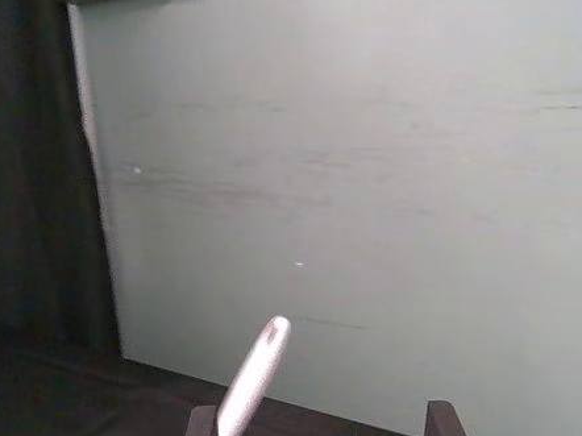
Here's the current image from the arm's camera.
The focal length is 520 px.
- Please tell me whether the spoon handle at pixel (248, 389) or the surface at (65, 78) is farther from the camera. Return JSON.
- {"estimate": "surface at (65, 78)"}
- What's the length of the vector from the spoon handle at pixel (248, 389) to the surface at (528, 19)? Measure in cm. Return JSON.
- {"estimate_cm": 56.5}
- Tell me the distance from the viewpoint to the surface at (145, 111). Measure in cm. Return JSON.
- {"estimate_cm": 90.0}
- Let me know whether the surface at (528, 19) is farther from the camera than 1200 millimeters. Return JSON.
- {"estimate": false}
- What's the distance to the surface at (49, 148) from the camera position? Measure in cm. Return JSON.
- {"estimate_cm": 92.3}
